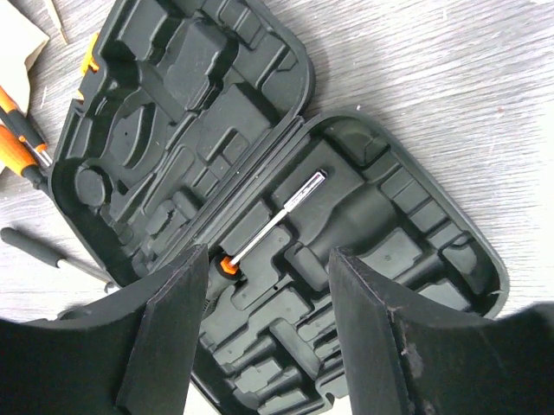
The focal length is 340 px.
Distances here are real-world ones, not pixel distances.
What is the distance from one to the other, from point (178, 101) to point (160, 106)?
3.9cm

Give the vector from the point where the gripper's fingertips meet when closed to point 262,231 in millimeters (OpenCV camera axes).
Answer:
(-4, -5, 80)

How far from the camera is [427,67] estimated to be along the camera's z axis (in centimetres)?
18.6

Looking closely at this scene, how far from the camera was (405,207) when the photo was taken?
203 mm

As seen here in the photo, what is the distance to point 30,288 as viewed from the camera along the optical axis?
43.6 centimetres

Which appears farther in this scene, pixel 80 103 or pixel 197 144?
pixel 80 103

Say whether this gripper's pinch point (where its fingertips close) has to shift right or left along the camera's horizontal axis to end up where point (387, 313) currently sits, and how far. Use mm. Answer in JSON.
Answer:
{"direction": "right", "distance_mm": 28}

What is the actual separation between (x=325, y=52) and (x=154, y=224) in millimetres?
178

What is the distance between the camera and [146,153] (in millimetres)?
278

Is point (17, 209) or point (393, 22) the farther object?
point (17, 209)

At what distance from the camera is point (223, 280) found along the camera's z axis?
24.8 cm

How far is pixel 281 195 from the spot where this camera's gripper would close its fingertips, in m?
0.08

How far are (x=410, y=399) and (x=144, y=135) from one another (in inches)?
10.11

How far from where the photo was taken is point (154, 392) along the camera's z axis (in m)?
0.08

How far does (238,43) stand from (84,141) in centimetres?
15.9

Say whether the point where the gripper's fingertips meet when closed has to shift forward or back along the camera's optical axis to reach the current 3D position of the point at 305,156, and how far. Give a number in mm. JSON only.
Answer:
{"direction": "forward", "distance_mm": 63}

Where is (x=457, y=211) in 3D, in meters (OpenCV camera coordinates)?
(0.092, 0.000, 0.167)

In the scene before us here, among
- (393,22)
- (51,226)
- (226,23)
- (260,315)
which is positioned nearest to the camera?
(393,22)

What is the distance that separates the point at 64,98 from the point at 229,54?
20.0 centimetres

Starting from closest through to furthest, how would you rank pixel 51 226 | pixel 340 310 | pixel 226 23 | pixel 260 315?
1. pixel 340 310
2. pixel 226 23
3. pixel 260 315
4. pixel 51 226

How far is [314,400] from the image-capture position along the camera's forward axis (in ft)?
0.80

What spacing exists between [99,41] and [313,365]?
28.5 centimetres

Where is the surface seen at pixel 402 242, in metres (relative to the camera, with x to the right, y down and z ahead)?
(0.074, 0.017, 0.191)

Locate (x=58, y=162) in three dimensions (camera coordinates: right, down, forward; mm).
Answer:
(-189, -43, 298)

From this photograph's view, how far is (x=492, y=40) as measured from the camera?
0.561ft

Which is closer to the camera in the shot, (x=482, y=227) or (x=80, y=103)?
(x=482, y=227)

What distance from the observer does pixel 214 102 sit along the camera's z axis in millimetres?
229
